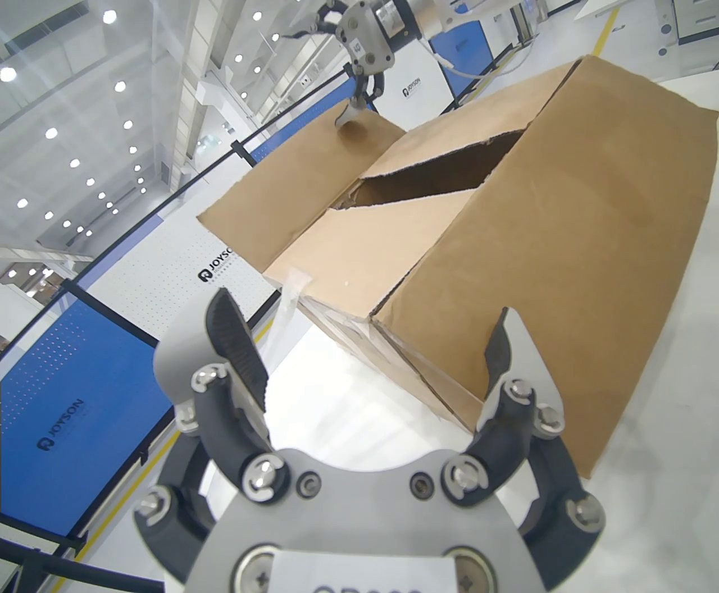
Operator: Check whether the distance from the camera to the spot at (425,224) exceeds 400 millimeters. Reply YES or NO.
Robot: NO
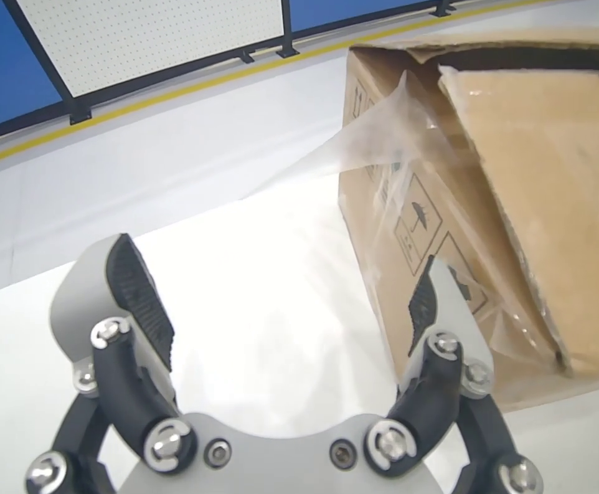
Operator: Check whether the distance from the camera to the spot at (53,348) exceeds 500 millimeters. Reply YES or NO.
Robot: NO
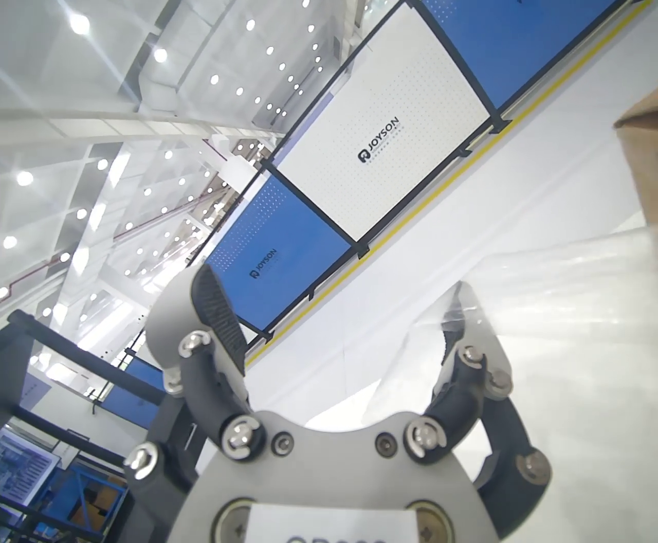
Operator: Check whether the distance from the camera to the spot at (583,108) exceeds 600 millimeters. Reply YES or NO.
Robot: YES
